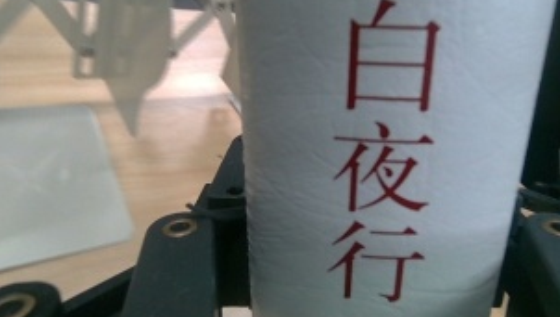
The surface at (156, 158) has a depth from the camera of 33.4 cm.
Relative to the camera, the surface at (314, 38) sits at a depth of 5.6 cm.
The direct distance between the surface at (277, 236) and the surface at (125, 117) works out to 27.4 cm.
